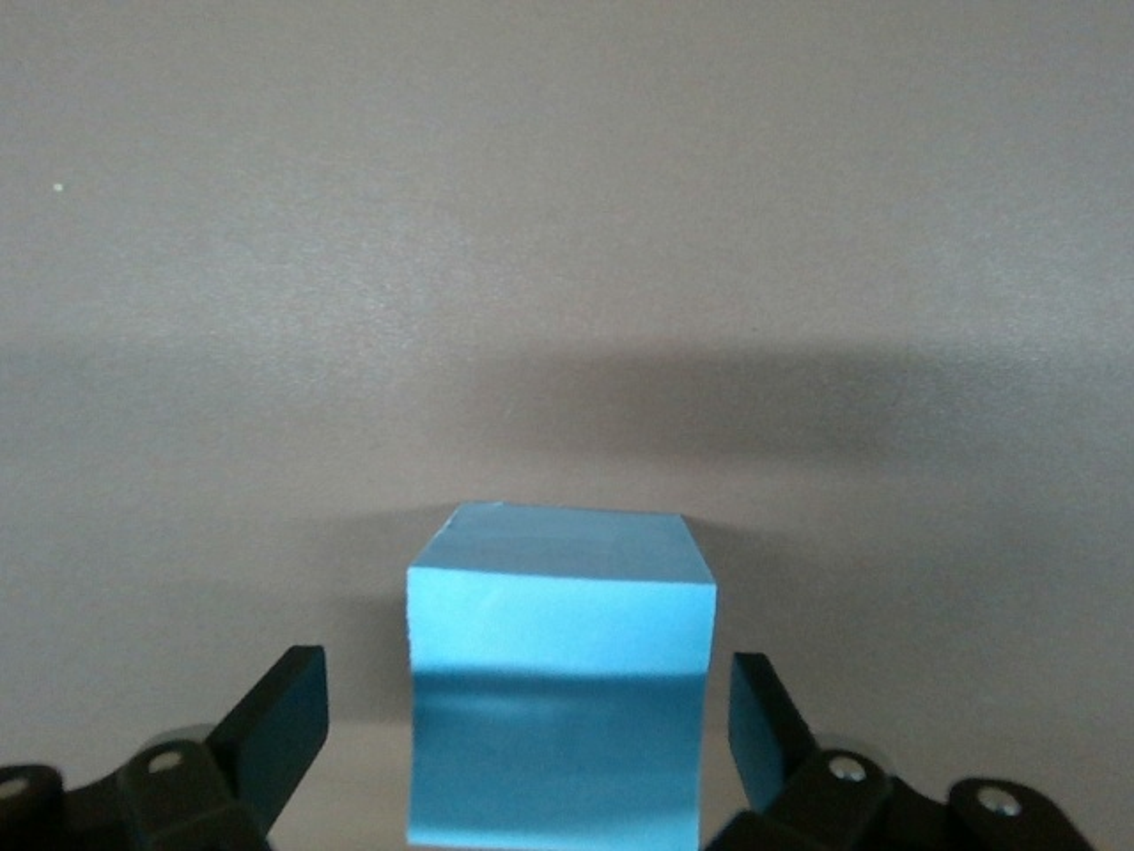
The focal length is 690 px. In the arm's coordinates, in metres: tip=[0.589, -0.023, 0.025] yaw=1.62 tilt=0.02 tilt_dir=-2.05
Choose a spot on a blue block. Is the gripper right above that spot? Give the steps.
Blue block: pixel (559, 711)
Going straight down, the gripper lands at: (529, 692)
Error right in the image ~ 0.009 m
Error up in the image ~ 0.012 m (measured parallel to the ground, though from here the point appears below the landing spot)
Image right, in the arm's axes = (cos(yaw), sin(yaw)) = (cos(1.62), sin(1.62)) = (-0.049, 0.999)
Image up, in the arm's axes = (-sin(yaw), cos(yaw)) = (-0.999, -0.049)
Move = error right * image right + error up * image up = 0.009 * (-0.049, 0.999) + 0.012 * (-0.999, -0.049) = (-0.012, 0.008) m
Target = tip + move = (0.589, -0.023) + (-0.012, 0.008) = (0.577, -0.015) m
Length of the move = sqrt((-0.012)**2 + 0.008**2) = 0.014 m
Lined up (within 0.02 m)? 0.014 < 0.02, so yes
